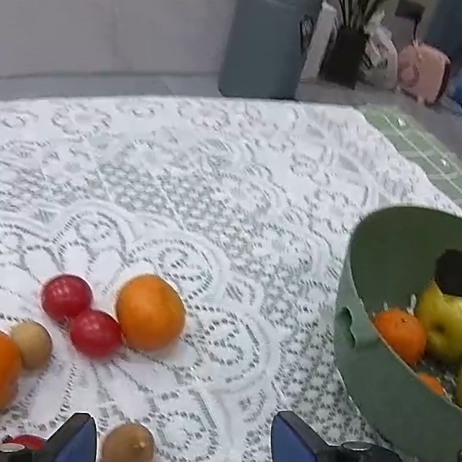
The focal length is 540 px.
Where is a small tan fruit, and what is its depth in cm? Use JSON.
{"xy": [130, 447], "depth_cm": 25.6}
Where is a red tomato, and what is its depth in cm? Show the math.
Position in the image: (65, 294)
Opposite edges: (43, 309), (87, 283)
Apparent span = √((87 - 43)² + (309 - 283)²) = 51 px
Real span ≈ 3.1 cm
Distance = focal length · real span / apparent span = 540 · 3.1 / 51 = 32.8 cm
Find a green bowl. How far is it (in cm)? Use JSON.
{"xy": [394, 249], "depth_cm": 36.5}
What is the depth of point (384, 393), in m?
0.270
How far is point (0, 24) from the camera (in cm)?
131.8
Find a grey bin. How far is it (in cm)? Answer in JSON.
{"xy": [274, 21], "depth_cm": 137.6}
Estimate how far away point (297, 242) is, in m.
0.434
